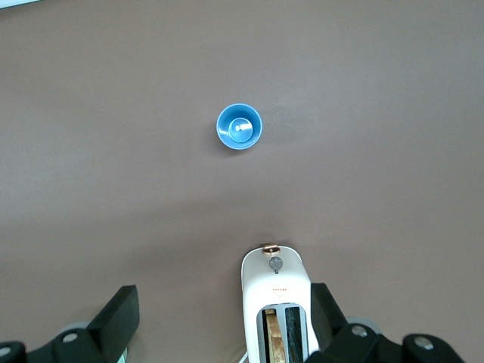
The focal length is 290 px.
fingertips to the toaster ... 391 mm
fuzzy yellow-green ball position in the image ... No fuzzy yellow-green ball in view
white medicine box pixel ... White medicine box not found
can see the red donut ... False
